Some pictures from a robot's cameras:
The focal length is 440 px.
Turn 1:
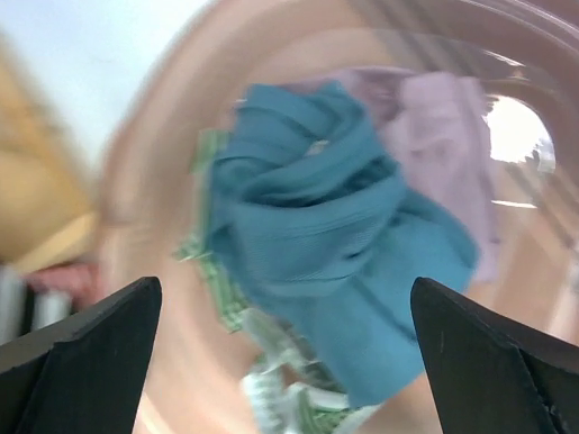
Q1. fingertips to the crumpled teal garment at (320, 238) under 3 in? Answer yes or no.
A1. no

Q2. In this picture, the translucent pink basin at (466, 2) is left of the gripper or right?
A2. right

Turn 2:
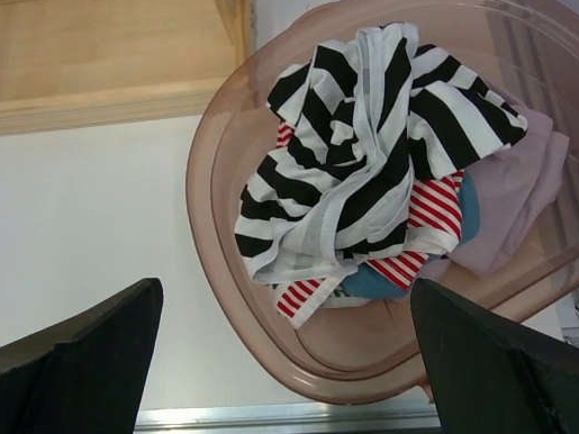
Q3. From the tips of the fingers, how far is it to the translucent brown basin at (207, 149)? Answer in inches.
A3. 11.6 in

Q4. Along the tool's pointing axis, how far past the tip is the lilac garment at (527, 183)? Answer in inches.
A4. 9.4 in

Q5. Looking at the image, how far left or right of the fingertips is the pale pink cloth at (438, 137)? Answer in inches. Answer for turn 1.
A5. right by 4.6 in

